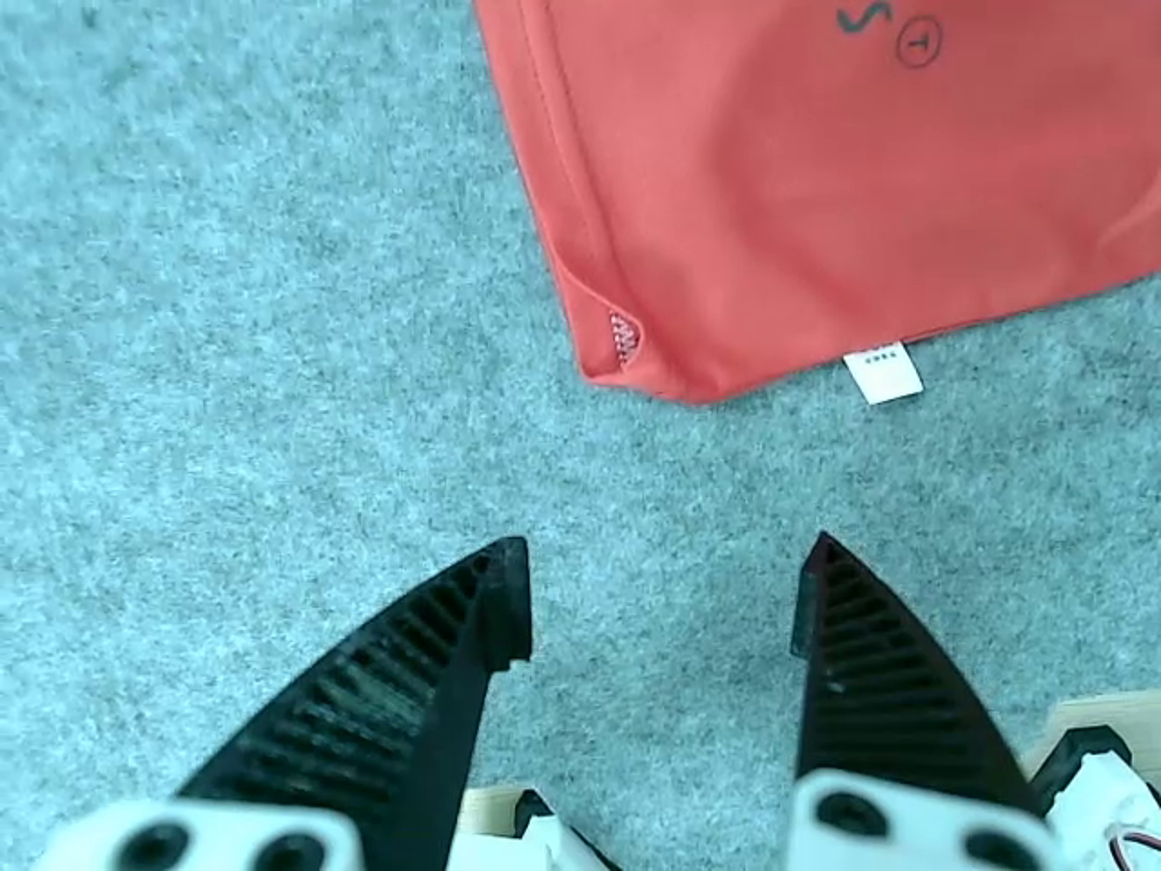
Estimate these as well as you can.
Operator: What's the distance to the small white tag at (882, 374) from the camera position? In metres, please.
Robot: Close to 0.220 m.
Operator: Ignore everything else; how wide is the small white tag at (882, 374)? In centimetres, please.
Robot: Probably around 1.6 cm.
